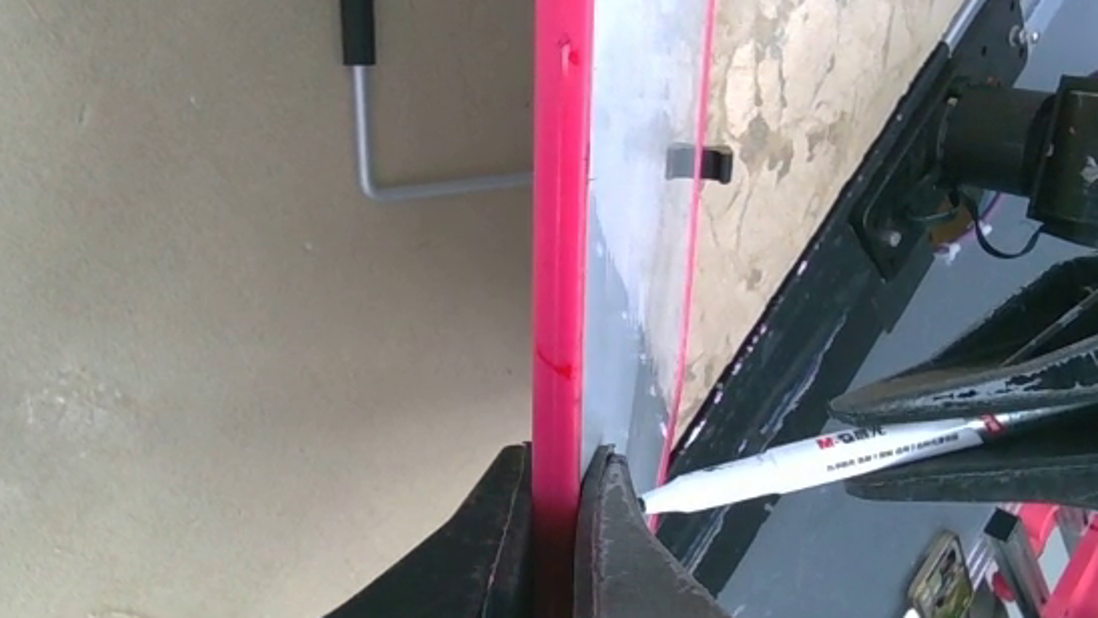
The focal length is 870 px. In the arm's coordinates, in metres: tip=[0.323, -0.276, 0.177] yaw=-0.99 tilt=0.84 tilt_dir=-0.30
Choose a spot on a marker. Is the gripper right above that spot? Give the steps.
Marker: at (846, 454)
Going straight down, the gripper lands at: (227, 263)
Offset right in the image ≈ 0.066 m
Offset up in the image ≈ -0.014 m
Image right, in the arm's axes = (cos(yaw), sin(yaw)) = (cos(-0.99), sin(-0.99)) = (0.549, -0.836)
Image up, in the arm's axes = (-sin(yaw), cos(yaw)) = (0.836, 0.549)
Move = offset right × image right + offset up × image up = 0.066 × (0.549, -0.836) + (-0.014) × (0.836, 0.549) = (0.025, -0.063) m
Target = tip + move = (0.323, -0.276) + (0.025, -0.063) = (0.348, -0.339) m
Length of the move = √(0.025² + (-0.063)²) = 0.068 m
Lined up (within 0.02 m)? 0.068 ≥ 0.02, so no
